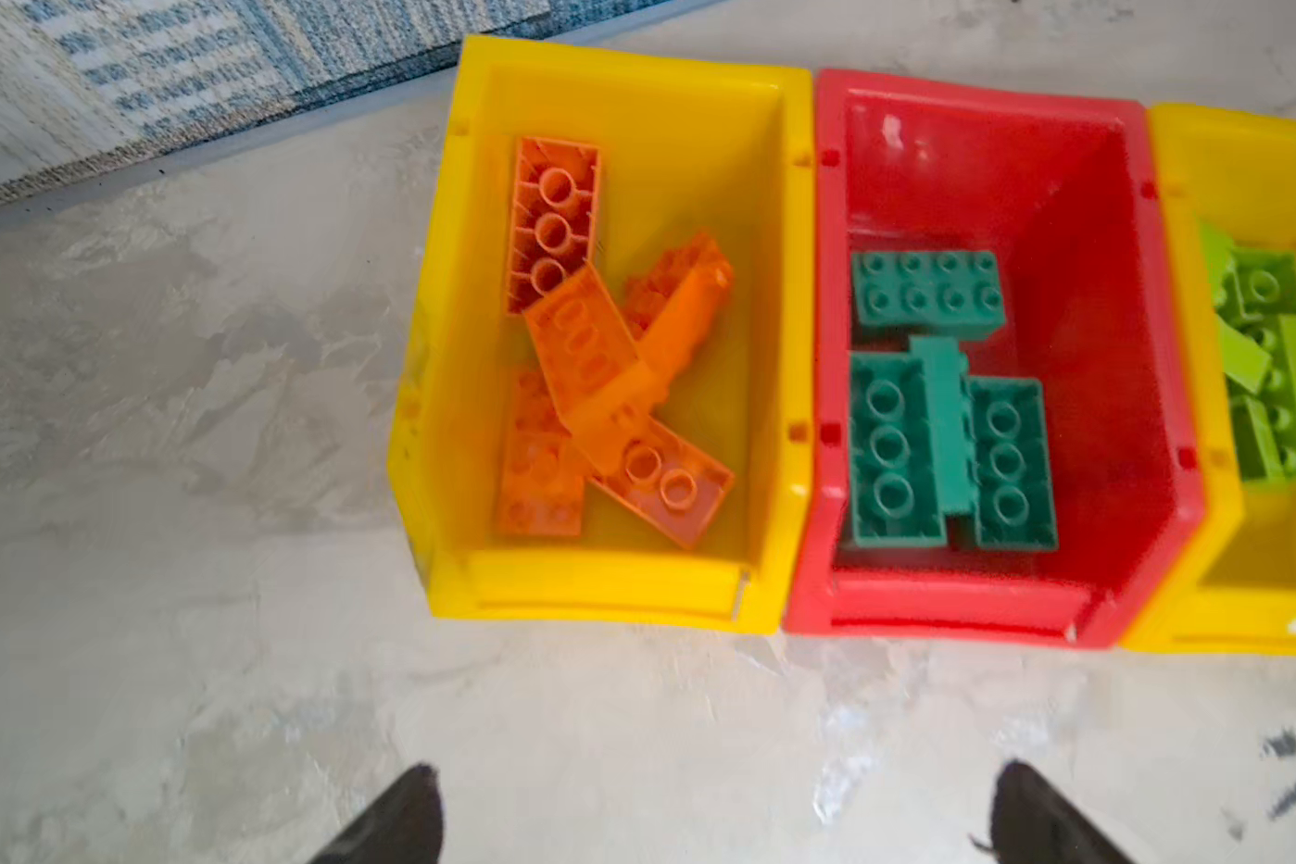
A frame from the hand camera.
Operator: If a laser dot intended for the orange lego at <668, 482> fell on the green brick at <1013, 513>, would the dot be off to the left or right of where it should be?
Robot: Right
Operator: Suppose someone rolled the green brick at <1013, 513> directly at the orange lego at <668, 482>. Would it head toward the right or left of the photo?
Robot: Left
